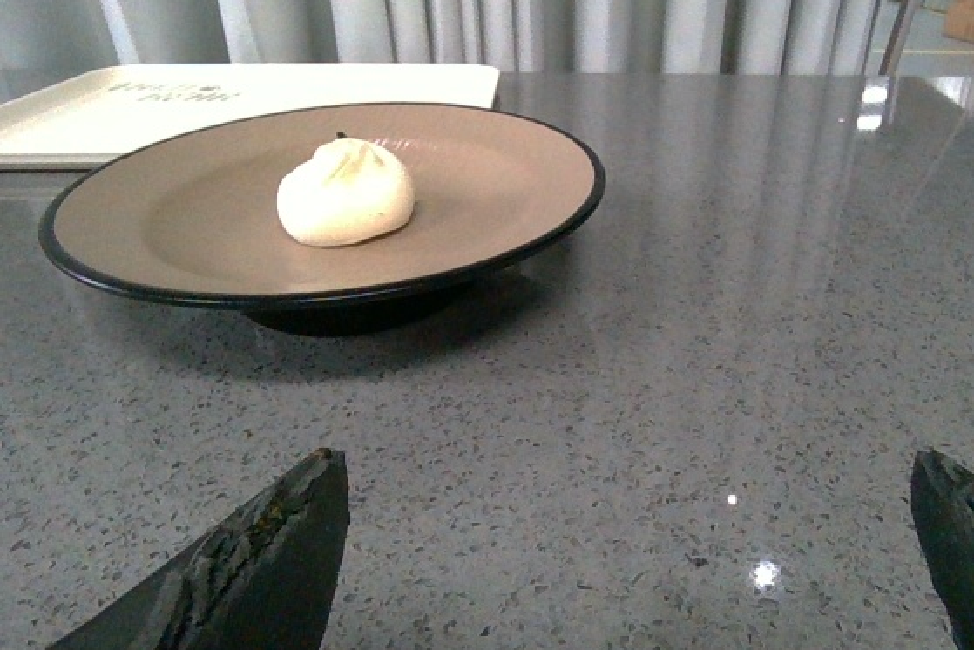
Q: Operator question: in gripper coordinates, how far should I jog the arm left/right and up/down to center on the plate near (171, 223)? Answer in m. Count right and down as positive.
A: -0.177, 0.046
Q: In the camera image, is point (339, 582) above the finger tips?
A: no
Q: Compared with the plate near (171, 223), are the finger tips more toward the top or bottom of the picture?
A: bottom
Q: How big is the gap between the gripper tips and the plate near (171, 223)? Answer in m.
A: 0.273
